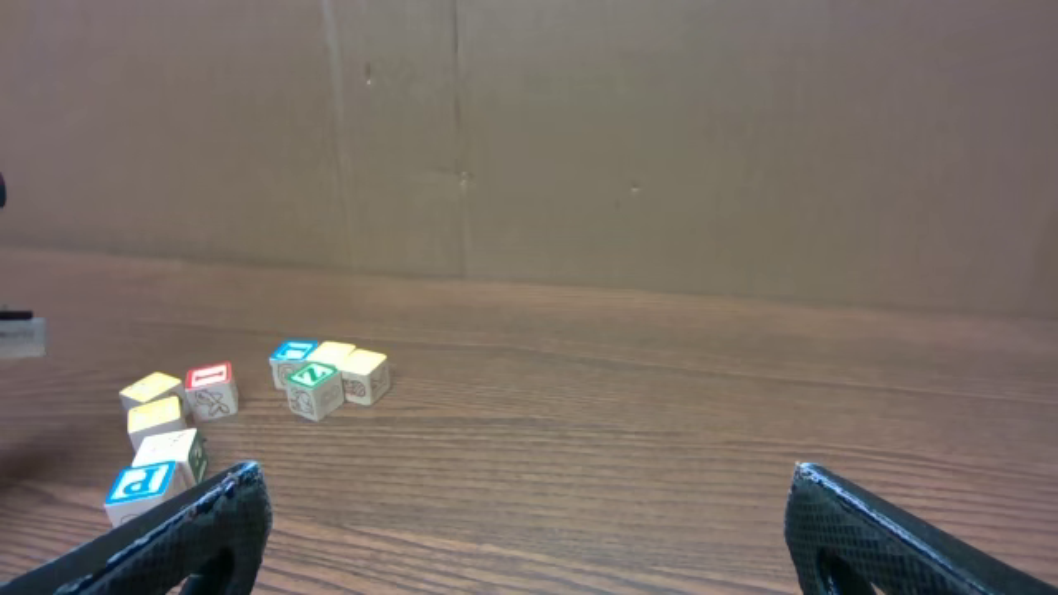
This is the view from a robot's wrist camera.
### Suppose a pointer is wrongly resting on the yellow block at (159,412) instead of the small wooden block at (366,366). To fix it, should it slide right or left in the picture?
right

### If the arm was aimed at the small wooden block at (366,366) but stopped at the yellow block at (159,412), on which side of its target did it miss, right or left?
left

